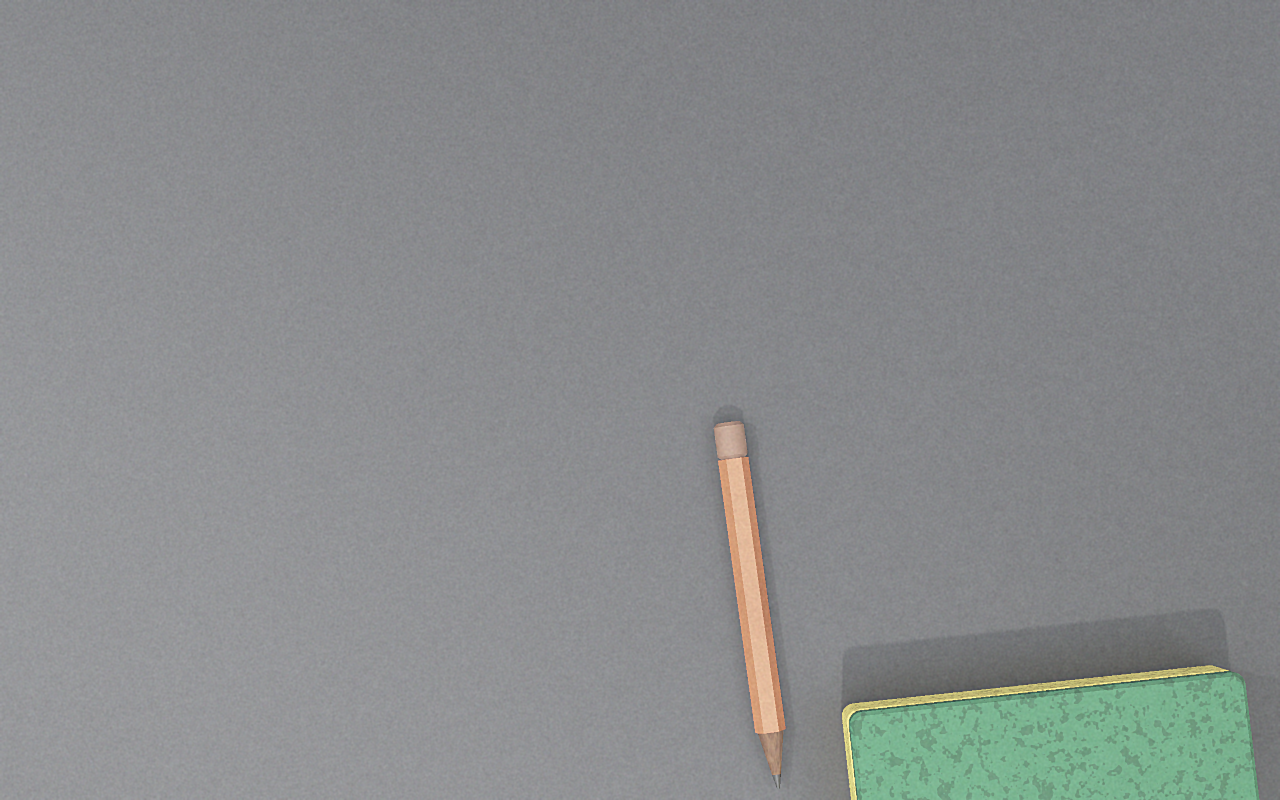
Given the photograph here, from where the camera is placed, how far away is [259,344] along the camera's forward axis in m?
0.554

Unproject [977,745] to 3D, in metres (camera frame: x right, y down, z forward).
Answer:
(0.087, 0.089, 0.525)

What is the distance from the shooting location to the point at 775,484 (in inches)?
21.75

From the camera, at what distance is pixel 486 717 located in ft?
1.803

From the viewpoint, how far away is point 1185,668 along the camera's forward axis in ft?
1.793

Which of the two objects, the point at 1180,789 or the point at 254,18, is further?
the point at 254,18

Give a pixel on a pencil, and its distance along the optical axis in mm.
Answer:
(751, 591), 543 mm

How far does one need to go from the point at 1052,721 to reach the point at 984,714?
18 millimetres

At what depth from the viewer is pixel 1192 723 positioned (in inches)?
20.68

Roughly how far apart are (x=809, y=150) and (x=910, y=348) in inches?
2.40

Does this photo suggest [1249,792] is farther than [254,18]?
No

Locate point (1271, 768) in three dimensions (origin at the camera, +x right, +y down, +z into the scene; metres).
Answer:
(0.171, 0.100, 0.549)

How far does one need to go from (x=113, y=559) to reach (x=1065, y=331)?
26.7 cm

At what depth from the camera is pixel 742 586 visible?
1.784ft

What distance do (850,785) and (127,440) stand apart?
21.7 cm

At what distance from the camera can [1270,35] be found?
0.558m

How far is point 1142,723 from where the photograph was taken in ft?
1.723
